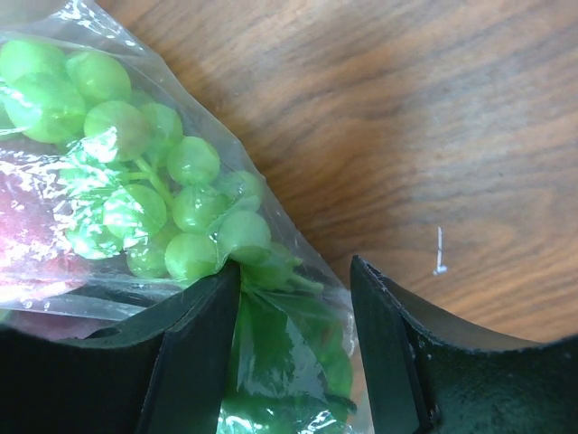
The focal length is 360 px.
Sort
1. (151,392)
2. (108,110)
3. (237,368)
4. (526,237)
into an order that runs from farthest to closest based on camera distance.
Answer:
(526,237)
(237,368)
(108,110)
(151,392)

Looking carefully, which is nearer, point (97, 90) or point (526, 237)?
point (97, 90)

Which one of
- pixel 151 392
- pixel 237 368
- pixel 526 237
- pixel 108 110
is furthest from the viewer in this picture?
pixel 526 237

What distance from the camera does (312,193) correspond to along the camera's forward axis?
0.498 ft

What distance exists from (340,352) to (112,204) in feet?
0.31

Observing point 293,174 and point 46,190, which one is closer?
point 46,190

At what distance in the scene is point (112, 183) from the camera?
104 millimetres

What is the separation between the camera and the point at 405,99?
0.13 m

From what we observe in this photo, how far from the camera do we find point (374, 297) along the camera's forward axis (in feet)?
0.35

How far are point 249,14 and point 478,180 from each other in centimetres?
10.6

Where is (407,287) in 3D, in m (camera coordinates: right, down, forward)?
(0.053, 0.030, 0.167)

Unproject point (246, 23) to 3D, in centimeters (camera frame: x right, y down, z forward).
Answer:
(-1.8, -7.1, 12.5)

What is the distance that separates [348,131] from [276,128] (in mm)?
28

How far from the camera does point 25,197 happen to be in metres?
0.10

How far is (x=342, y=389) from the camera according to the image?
0.13 meters

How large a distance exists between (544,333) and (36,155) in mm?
218

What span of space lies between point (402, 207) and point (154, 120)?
0.10m

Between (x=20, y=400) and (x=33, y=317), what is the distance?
108 millimetres

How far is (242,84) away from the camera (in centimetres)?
13.5

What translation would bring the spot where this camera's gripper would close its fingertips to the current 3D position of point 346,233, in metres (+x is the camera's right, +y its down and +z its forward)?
(0.024, -0.013, 0.009)

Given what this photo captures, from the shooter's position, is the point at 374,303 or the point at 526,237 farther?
the point at 526,237

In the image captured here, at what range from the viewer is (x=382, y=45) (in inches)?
4.83

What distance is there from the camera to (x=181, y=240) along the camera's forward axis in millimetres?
112

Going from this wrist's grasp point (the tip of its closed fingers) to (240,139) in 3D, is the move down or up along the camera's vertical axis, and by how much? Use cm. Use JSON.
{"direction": "up", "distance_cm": 5.2}

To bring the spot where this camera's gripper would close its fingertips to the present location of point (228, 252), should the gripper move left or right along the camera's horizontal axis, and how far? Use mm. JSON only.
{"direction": "left", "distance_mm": 20}

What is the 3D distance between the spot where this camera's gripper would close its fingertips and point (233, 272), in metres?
0.03

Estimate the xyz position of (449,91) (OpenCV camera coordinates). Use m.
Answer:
(0.055, -0.047, 0.126)
